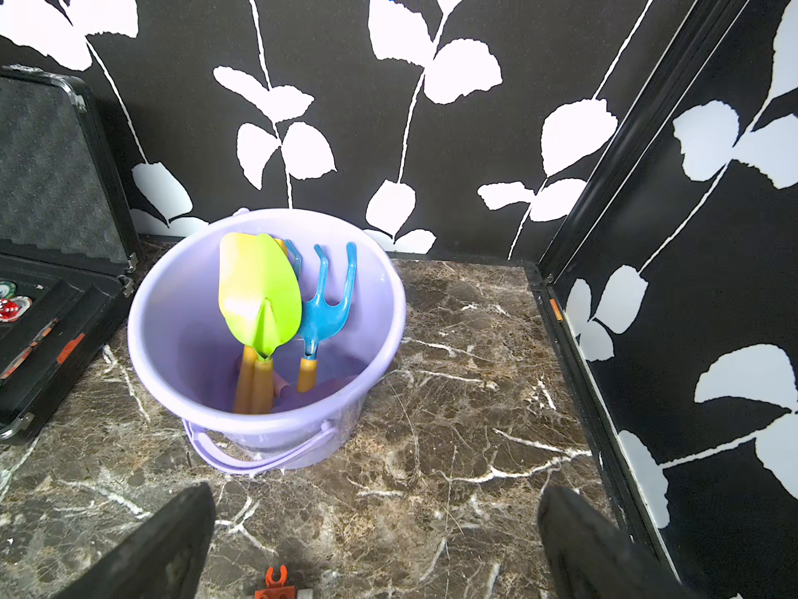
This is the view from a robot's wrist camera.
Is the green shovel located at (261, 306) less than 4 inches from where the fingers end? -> No.
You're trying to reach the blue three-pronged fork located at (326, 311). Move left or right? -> Left.
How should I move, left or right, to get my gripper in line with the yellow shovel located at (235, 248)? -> Left.
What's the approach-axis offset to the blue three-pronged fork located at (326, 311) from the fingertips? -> 9.7 inches.
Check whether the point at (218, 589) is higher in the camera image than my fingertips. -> No.
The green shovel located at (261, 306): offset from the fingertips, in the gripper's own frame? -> Left 4.2 inches, then down 2.0 inches, then forward 8.6 inches.
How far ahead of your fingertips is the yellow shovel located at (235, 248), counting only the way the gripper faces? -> 9.6 inches.
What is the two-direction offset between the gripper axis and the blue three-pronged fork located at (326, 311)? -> Left 2.0 inches, then down 2.7 inches.
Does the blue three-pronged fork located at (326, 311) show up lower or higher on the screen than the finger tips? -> Higher.
